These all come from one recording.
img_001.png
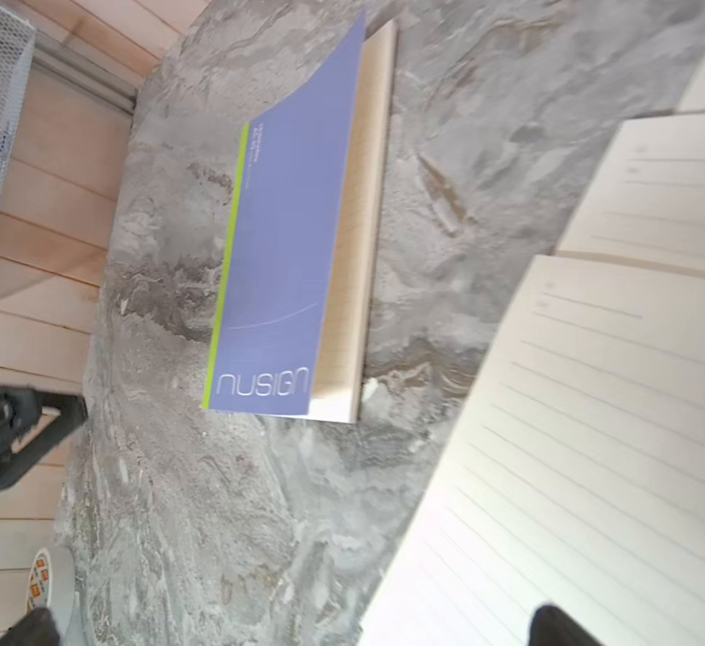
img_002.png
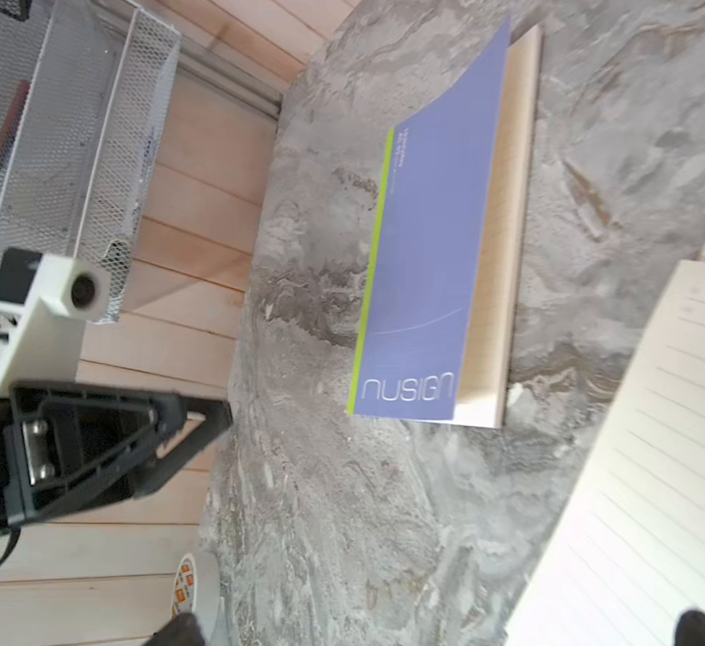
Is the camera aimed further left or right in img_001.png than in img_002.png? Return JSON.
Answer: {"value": "right"}
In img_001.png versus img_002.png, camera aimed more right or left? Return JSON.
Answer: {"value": "right"}
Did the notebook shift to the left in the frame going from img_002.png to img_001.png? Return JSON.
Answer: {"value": "yes"}
